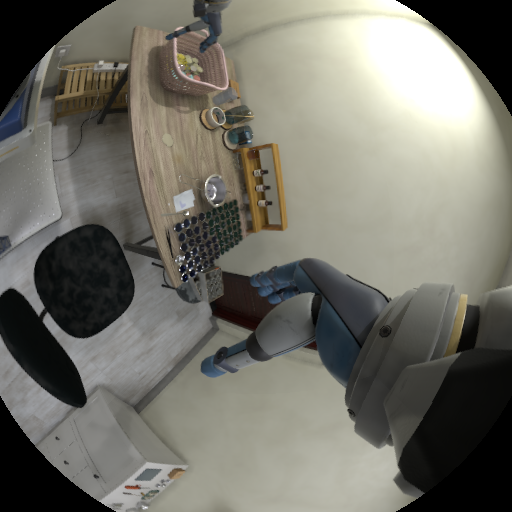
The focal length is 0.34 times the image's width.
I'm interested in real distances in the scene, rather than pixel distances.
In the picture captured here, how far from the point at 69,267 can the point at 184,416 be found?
1.422 m

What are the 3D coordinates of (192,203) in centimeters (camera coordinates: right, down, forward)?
(-25.4, -21.0, 65.1)

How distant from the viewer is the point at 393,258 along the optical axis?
78.1cm

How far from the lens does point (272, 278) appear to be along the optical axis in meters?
0.150

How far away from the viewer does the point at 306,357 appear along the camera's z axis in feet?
4.417

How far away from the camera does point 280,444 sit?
722 mm

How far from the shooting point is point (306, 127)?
0.711 meters

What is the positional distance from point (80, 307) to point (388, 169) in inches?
60.81

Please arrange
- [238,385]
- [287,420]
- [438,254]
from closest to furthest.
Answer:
[438,254]
[287,420]
[238,385]

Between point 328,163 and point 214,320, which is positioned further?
point 214,320

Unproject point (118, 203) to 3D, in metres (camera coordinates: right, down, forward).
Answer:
(-0.952, -0.364, 0.919)

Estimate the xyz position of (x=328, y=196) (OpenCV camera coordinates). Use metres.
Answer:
(0.384, -0.315, 0.841)

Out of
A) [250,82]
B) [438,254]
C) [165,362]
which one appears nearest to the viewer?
[438,254]

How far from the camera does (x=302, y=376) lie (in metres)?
1.241

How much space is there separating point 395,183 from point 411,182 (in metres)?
0.093

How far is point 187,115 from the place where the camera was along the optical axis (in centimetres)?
52.3

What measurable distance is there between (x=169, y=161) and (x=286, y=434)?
175.1 centimetres

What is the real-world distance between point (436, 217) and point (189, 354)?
7.565ft

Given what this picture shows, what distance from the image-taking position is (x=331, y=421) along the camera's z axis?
80.7 centimetres

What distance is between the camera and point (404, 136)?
0.477 metres

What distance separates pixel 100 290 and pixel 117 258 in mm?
171

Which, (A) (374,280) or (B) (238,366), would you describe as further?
(A) (374,280)

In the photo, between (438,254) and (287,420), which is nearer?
(438,254)
